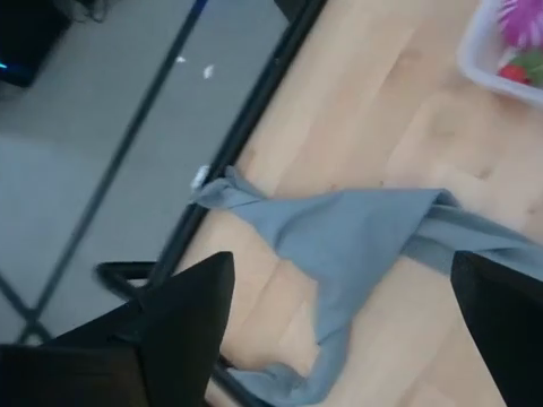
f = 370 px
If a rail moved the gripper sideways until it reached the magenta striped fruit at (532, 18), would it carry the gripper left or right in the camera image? right
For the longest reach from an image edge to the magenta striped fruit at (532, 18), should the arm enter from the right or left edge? left
